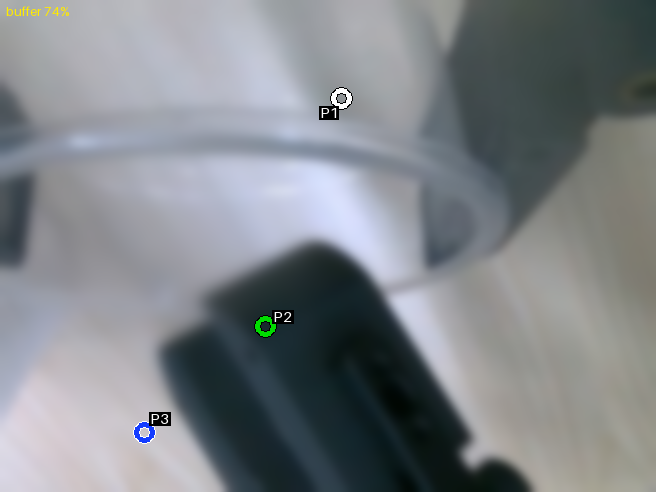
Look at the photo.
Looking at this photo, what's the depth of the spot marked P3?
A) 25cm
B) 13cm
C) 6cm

A

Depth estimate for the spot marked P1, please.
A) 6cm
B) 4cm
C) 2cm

A

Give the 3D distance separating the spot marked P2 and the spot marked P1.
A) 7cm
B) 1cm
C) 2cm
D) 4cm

D

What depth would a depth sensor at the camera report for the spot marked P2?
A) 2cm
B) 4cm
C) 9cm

C

